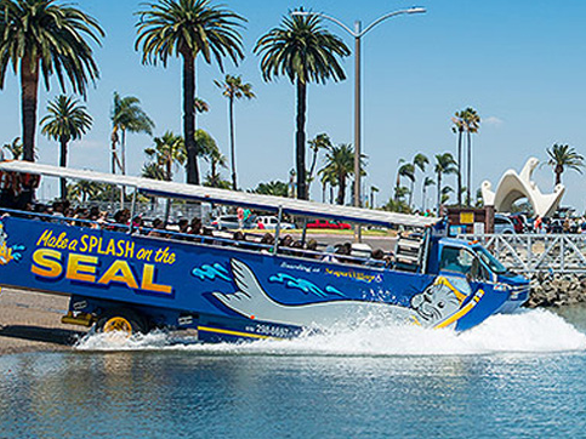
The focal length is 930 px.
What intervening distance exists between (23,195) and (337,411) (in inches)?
336

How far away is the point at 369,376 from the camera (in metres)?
15.0

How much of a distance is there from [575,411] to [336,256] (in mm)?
5411

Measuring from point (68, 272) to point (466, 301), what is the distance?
7239 millimetres

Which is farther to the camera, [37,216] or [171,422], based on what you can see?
[37,216]

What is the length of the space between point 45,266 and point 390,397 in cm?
710

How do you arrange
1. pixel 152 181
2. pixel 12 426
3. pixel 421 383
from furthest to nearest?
pixel 152 181, pixel 421 383, pixel 12 426

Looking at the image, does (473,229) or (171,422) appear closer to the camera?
(171,422)

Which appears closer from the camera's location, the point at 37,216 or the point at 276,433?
the point at 276,433

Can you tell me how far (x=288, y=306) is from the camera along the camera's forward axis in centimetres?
1675

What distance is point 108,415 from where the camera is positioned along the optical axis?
12.0 meters

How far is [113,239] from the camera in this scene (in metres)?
16.9

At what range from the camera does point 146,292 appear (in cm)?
1688

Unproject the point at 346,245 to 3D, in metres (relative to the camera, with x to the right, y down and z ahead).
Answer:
(0.98, 0.48, 17.18)

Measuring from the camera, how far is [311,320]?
16.7m

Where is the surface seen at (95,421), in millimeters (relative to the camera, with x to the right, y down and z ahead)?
(-2481, 2535, 11641)

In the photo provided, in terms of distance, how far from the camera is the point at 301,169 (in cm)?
5881

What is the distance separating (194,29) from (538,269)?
24495 millimetres

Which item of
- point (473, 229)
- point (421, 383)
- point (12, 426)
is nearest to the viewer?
point (12, 426)

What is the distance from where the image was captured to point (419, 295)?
1663 centimetres

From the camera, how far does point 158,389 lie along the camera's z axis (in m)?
13.6

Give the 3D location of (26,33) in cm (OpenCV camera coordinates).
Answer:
(-1191, -831, 4136)

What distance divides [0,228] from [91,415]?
252 inches
